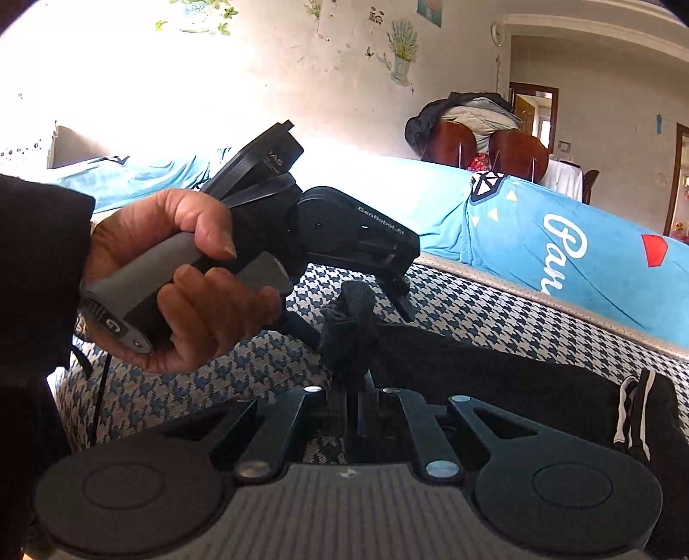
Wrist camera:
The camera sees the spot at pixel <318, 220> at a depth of 18.4 centimetres.
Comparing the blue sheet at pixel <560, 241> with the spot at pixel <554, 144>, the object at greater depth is the spot at pixel <554, 144>.
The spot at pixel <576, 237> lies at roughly 38.8 centimetres from the camera.
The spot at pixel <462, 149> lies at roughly 156.2 centimetres from the camera.
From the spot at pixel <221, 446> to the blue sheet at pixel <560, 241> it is 50.1 centimetres.
